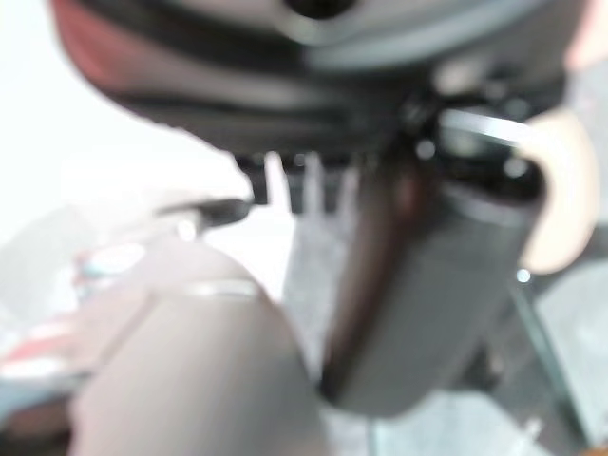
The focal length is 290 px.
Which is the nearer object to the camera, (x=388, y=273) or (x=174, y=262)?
(x=388, y=273)

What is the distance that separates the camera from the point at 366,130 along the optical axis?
61 mm

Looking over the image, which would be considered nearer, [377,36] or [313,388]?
[377,36]

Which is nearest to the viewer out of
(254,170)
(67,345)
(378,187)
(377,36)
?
(377,36)

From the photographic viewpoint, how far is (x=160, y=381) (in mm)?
89

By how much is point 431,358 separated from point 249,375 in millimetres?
62

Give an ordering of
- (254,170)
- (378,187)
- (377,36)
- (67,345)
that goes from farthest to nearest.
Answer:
(254,170) > (67,345) > (378,187) > (377,36)

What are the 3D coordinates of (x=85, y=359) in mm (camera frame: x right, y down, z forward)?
(-71, 37, 88)

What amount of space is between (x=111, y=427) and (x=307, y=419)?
65 millimetres

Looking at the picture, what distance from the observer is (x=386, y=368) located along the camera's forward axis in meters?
0.093

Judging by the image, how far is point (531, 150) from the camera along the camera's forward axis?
12.31 inches

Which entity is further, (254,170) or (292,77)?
(254,170)

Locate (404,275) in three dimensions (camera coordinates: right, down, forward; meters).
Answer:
(0.020, 0.008, 0.066)

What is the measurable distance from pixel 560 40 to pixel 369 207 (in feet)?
0.141

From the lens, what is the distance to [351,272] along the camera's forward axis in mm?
81

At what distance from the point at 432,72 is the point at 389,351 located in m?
0.072

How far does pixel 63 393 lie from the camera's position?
0.255 ft

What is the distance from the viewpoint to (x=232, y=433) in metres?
0.087

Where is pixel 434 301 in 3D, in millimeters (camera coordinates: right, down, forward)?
(27, 15, 68)

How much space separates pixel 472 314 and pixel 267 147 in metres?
0.066

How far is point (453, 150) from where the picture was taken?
5.5cm

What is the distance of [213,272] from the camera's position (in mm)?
140

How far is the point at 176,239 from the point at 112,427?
0.352 feet
